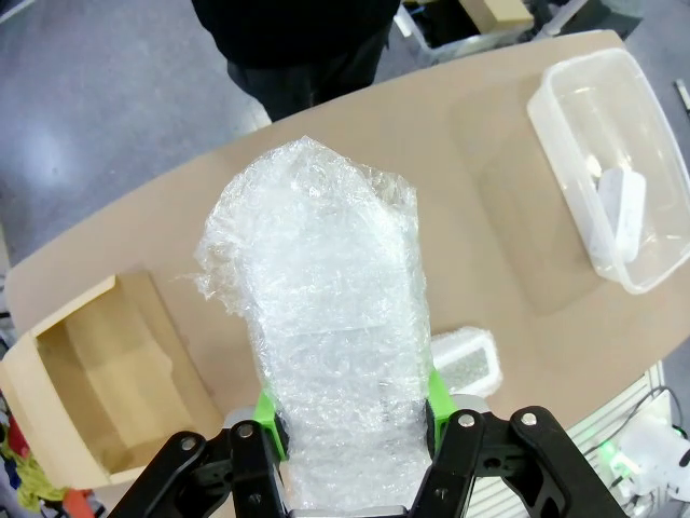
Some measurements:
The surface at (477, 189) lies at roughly 20 in from the camera.
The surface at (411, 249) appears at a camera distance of 4 in.
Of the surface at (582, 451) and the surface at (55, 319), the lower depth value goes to the surface at (55, 319).
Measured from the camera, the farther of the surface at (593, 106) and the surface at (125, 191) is the surface at (125, 191).
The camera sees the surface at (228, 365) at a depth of 20 in.
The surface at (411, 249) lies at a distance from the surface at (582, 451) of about 34 in.
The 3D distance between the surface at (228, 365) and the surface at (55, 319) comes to 10 in.
